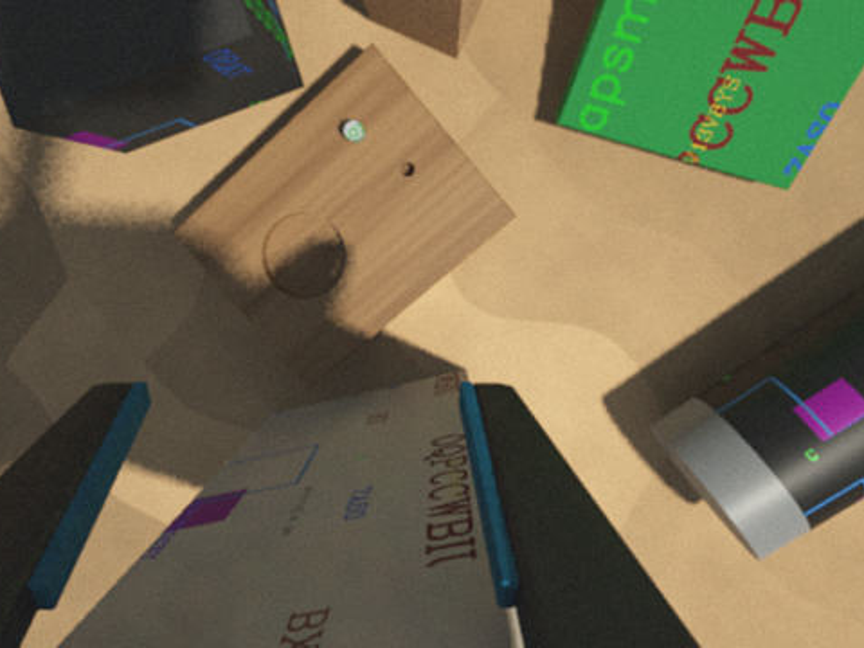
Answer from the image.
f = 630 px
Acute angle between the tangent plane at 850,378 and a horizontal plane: 39°
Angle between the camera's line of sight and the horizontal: 81°
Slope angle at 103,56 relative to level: 0°
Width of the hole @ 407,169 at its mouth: 0.4 cm
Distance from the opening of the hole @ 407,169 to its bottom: 0.5 cm
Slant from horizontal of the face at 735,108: 22°
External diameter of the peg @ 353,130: 0.5 cm
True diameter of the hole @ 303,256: 2.6 cm
